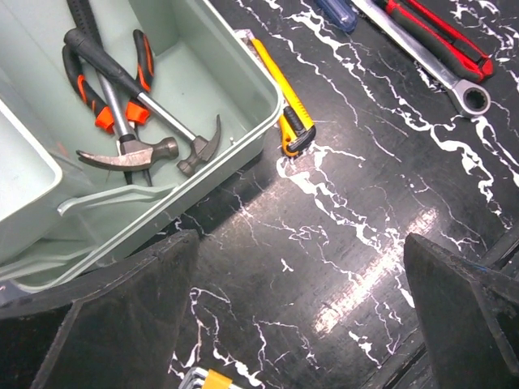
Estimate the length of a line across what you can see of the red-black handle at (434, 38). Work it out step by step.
Actual span ≈ 3.4 cm
Endpoints: (426, 48), (447, 23)
Span in the image = √((447 − 426)² + (48 − 23)²) = 33 px
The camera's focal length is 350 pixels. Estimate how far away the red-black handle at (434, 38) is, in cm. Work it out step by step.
Distance from the camera = focal length × actual span ÷ span in the image = 350 × 3.4 ÷ 33 = 36.1 cm
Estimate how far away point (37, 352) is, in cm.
6.1
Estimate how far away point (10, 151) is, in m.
0.209
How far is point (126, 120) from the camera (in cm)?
32.2
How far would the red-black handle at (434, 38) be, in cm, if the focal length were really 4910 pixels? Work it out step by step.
Distance from the camera = focal length × actual span ÷ span in the image = 4910 × 3.4 ÷ 33 = 505.9 cm
